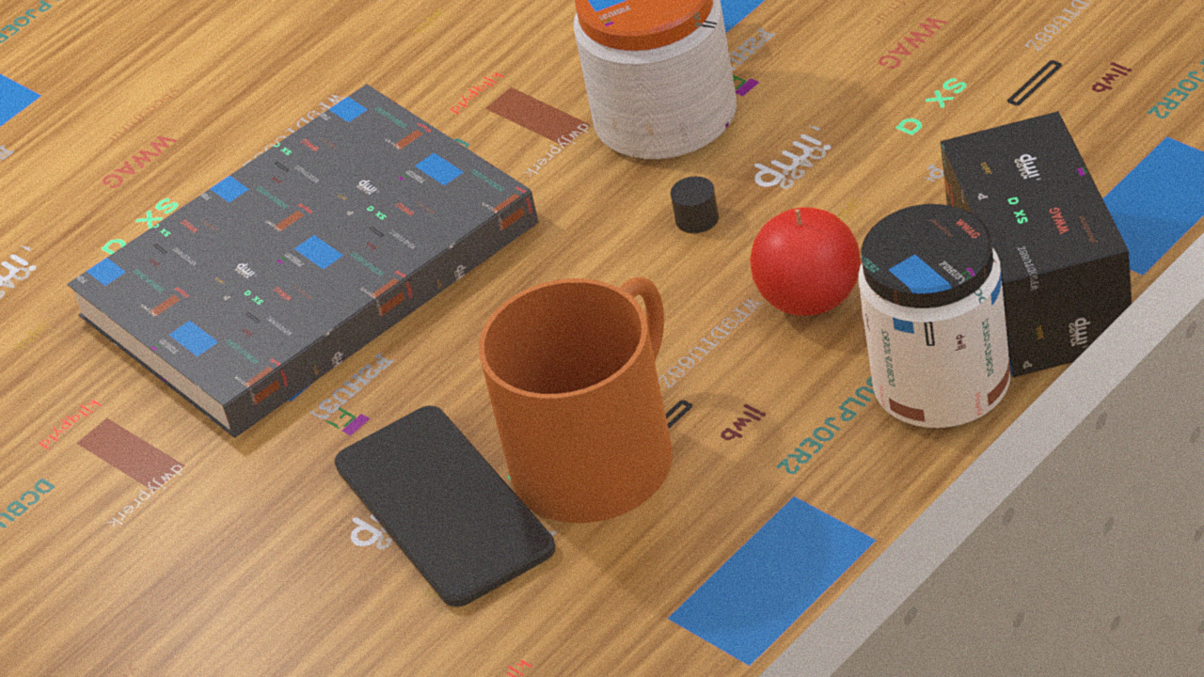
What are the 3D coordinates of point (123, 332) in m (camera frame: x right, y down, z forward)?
(-0.280, -0.004, 1.897)

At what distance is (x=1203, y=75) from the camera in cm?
193.9

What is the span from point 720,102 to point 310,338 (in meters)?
0.29

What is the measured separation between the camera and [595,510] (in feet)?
5.73

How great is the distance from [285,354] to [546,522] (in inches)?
7.76

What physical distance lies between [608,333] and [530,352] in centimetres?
4.4

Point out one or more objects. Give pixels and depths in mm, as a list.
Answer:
- mug (591,428): 1705 mm
- phone (444,506): 1768 mm

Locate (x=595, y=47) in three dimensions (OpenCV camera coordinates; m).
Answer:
(-0.004, -0.172, 1.914)

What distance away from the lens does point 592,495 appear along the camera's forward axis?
1739 millimetres

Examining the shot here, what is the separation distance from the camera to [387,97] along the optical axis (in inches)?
78.83

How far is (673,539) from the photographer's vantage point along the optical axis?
1735 millimetres

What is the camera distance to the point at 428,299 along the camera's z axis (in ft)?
6.24

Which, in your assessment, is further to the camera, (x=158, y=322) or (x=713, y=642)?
(x=158, y=322)

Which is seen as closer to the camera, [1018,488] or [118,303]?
[1018,488]

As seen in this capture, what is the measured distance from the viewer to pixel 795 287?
5.929 ft

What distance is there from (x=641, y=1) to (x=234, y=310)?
0.30 meters

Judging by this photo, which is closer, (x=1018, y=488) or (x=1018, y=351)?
(x=1018, y=488)

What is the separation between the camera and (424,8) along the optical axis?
2.10 meters
